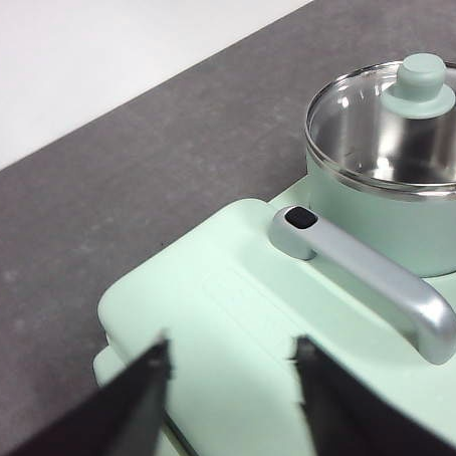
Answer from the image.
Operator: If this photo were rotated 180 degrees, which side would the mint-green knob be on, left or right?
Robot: left
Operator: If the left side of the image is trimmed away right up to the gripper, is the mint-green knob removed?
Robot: no
